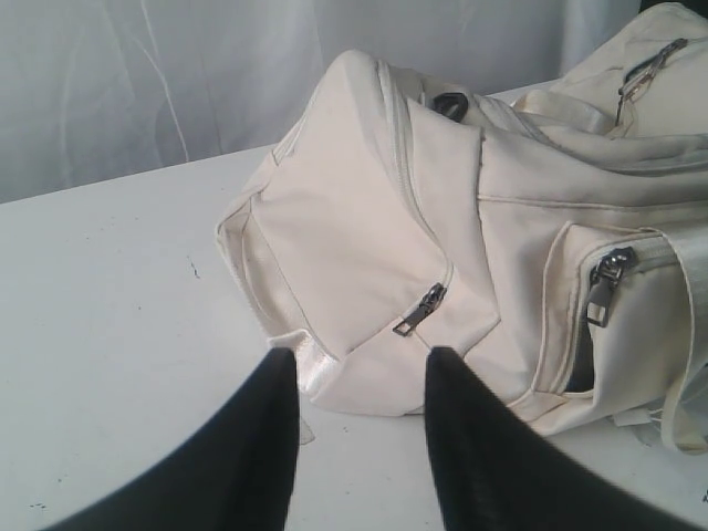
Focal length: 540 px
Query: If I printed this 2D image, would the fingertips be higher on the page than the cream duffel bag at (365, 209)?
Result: no
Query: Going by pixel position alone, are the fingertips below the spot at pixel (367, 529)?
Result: no
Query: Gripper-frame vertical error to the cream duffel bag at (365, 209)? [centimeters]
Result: down: 2.8 centimeters
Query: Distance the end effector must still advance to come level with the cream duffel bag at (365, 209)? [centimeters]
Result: approx. 21.8 centimeters
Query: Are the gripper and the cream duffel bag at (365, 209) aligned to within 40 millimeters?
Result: yes
